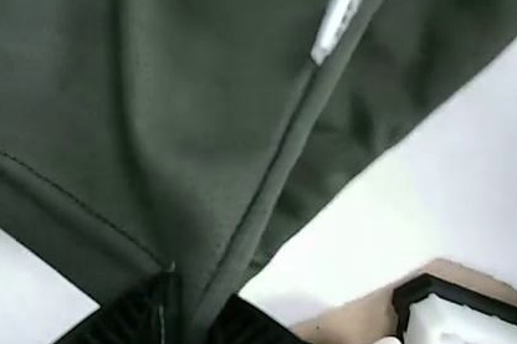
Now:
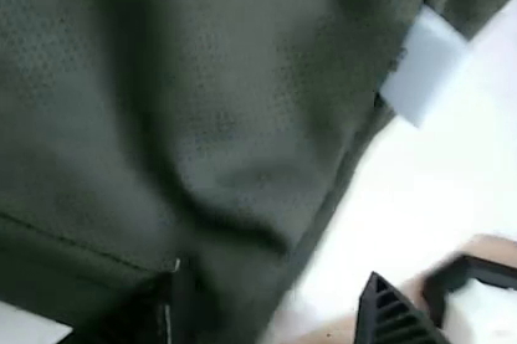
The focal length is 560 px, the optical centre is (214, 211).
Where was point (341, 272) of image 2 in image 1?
[329, 277]
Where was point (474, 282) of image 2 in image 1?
[434, 297]
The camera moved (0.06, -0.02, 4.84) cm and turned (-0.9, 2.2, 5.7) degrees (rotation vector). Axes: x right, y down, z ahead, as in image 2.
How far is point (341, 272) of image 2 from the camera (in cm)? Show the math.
Match in image 1: (329, 277)
Lens distortion: small
Without the rotation = (329, 277) rotated by (0.9, -2.2, -5.7) degrees = (312, 257)
Disparity in x = 312 - 341 = -29 px
Pixels from centre = 312 - 214 = 98 px
Depth = (focal length * move right - pixels from centre * move ahead) / disparity = (560 * 0.06 - 98 * 4.84) / (-29) = (33.6 - 474.32) / (-29) = -440.72 / (-29) = 15.2 cm
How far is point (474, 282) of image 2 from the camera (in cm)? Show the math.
Match in image 1: (434, 297)
Lens distortion: small
Without the rotation = (434, 297) rotated by (0.9, -2.2, -5.7) degrees = (416, 266)
Disparity in x = 416 - 474 = -58 px
Pixels from centre = 416 - 214 = 202 px
Depth = (focal length * move right - pixels from centre * move ahead) / disparity = (560 * 0.06 - 202 * 4.84) / (-58) = (33.6 - 977.68) / (-58) = -944.08 / (-58) = 16.3 cm
